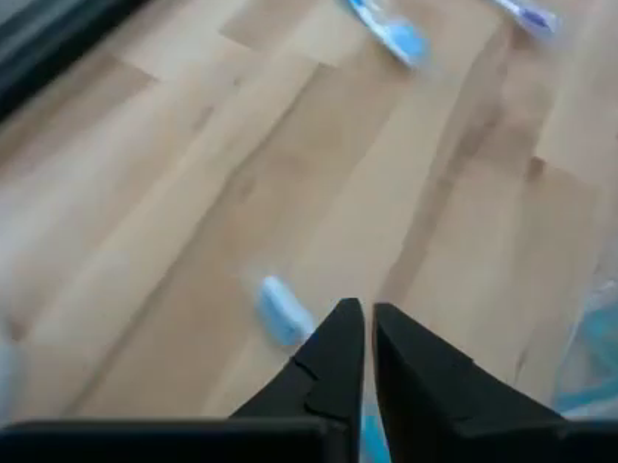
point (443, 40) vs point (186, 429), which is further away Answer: point (443, 40)
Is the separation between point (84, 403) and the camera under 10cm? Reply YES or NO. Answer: NO
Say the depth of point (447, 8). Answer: ~34.9cm
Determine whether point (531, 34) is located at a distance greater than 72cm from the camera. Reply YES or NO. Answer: NO
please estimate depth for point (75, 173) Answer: ~26.2cm
